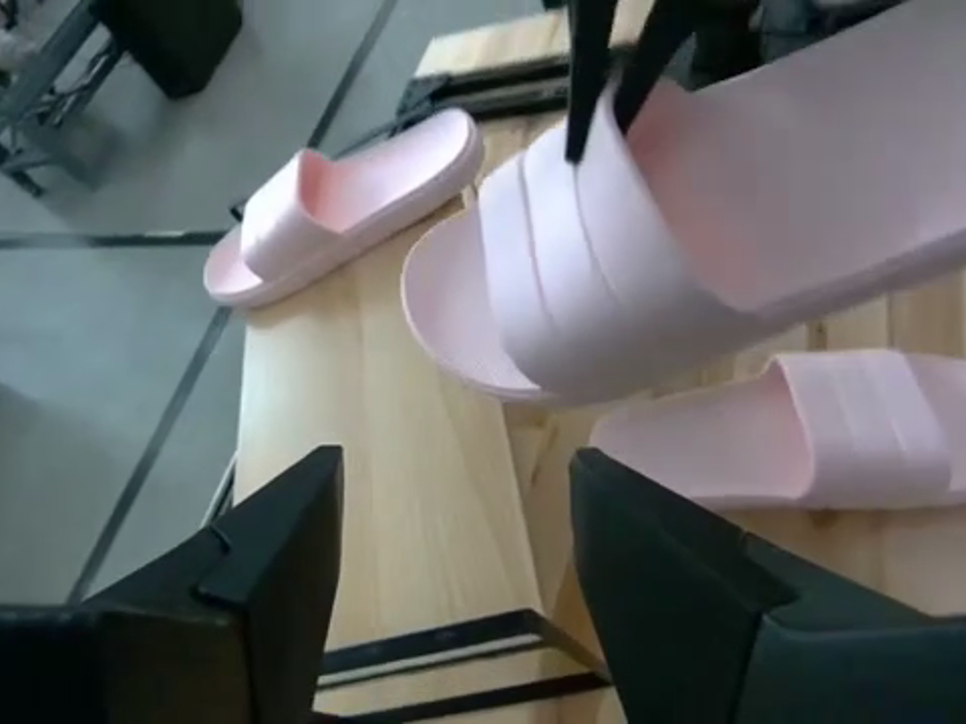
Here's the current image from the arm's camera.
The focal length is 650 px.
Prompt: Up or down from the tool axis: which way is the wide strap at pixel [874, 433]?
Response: It's down.

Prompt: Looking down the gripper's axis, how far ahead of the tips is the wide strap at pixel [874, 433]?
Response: About 24.1 centimeters.

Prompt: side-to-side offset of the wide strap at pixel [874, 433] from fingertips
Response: 25.8 centimeters right or so.

